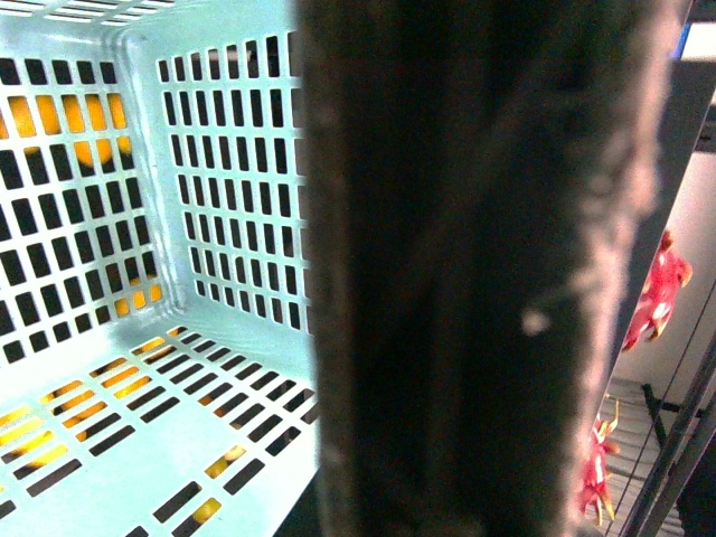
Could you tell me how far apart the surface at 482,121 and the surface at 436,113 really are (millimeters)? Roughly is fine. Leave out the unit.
7
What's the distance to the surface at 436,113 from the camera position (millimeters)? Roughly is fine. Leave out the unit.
65
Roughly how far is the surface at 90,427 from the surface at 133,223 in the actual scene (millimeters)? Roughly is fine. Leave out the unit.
139
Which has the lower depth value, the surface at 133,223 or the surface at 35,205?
surface at 35,205
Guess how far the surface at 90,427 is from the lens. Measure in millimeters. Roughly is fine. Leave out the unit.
253
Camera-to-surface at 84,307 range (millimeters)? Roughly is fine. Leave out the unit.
300
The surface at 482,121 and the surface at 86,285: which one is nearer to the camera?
surface at 482,121
